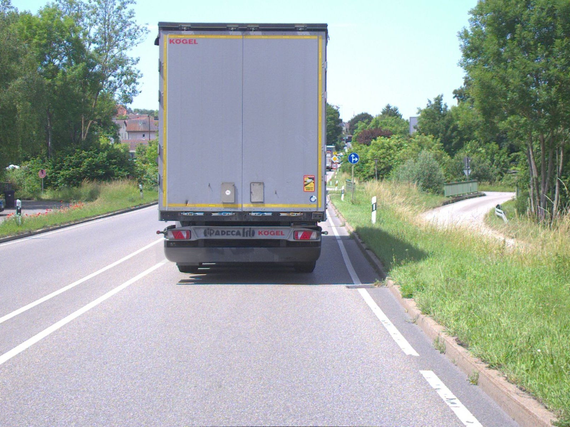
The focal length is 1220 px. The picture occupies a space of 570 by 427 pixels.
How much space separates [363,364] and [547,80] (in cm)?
4908

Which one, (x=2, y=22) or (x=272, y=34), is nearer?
(x=272, y=34)

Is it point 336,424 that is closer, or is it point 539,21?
point 336,424

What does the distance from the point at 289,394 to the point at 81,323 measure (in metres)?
5.01

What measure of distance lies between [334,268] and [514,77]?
115 feet

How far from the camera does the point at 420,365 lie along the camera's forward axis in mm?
10485

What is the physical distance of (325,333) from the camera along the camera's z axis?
12991 mm

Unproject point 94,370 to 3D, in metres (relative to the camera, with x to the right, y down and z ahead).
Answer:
(-1.59, 1.31, 10.18)

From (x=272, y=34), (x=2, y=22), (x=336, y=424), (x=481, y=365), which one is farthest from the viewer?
(x=2, y=22)

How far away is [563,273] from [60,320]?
6216 millimetres

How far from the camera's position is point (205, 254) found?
18.1 meters

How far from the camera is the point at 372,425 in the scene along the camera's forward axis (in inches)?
313

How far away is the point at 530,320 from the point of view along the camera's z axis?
1161 centimetres

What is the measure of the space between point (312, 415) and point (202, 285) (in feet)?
34.0

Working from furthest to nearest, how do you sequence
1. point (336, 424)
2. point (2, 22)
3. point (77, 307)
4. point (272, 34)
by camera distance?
point (2, 22) → point (272, 34) → point (77, 307) → point (336, 424)

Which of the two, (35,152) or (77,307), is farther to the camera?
(35,152)

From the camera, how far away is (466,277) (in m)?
15.9

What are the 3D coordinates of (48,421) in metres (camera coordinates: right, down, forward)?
(-1.54, 1.34, 7.93)

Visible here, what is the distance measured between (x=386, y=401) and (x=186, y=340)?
3837 mm

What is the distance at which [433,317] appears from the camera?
518 inches

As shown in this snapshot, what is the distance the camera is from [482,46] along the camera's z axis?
5710 cm

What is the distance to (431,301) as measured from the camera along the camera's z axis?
537 inches

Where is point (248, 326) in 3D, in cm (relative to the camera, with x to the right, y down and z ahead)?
(-40, 122, 1328)
